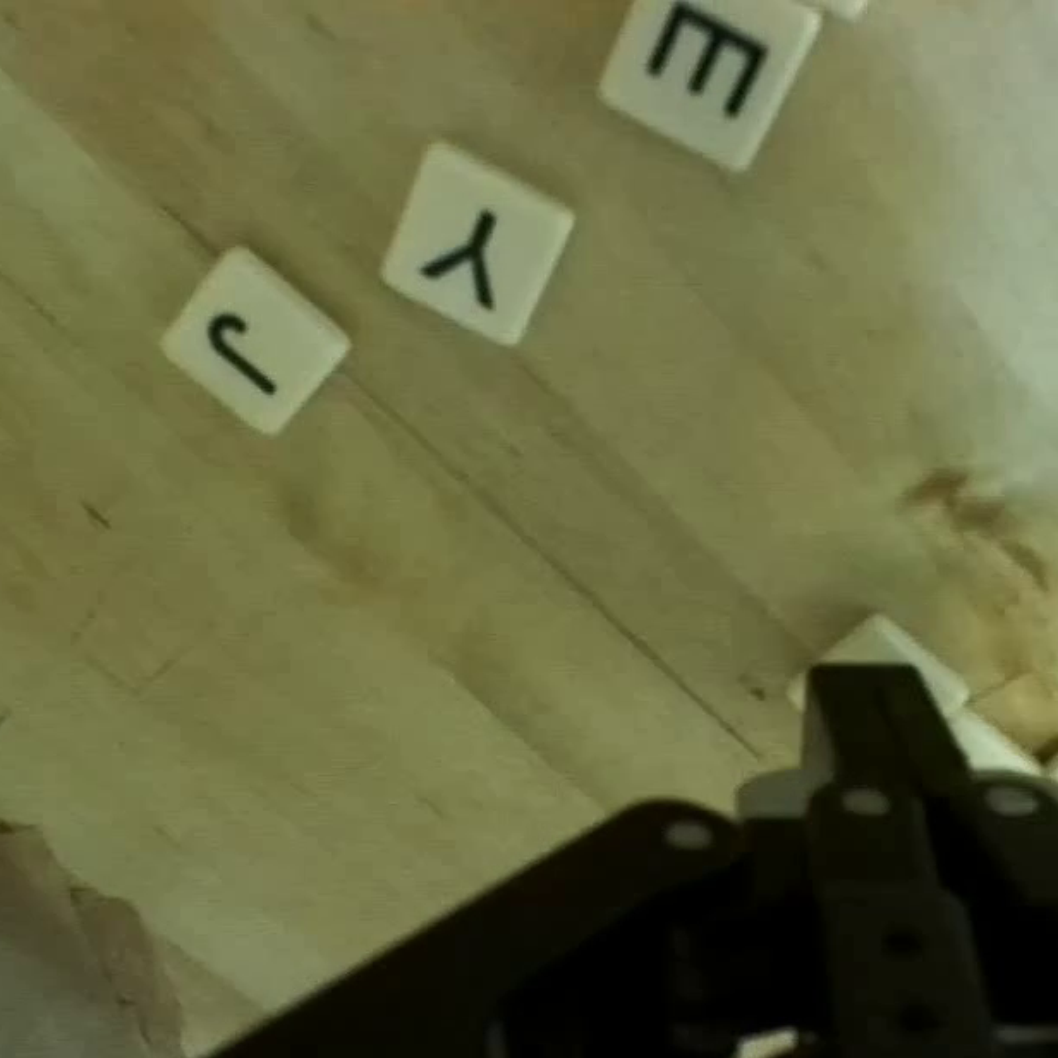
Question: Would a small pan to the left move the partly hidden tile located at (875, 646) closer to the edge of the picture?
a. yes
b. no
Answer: a.

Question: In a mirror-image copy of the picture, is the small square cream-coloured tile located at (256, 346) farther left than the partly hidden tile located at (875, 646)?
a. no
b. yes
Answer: a.

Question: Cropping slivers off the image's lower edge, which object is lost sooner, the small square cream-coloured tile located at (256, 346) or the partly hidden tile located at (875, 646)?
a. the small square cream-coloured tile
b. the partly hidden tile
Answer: b.

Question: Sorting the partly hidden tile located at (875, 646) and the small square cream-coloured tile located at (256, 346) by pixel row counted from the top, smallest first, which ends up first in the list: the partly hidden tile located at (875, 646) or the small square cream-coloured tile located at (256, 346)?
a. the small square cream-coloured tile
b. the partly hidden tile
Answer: a.

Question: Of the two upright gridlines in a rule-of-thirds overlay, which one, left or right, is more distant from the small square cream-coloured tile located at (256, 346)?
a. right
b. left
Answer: a.

